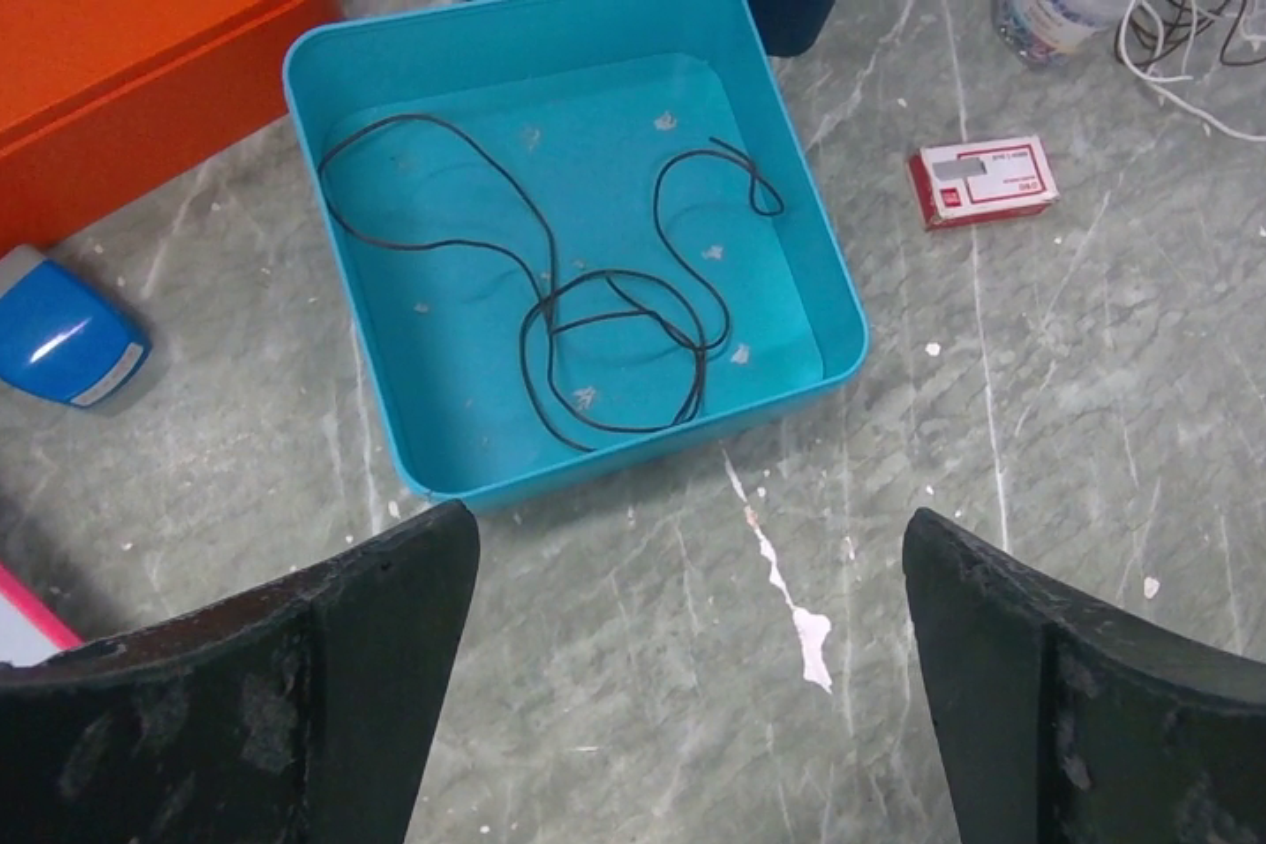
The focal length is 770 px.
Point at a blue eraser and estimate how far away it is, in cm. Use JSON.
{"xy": [57, 343], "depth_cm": 27.2}
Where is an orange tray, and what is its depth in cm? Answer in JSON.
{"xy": [124, 83], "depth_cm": 26.2}
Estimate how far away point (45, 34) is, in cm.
30.7
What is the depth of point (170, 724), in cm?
6.6
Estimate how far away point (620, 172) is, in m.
0.349
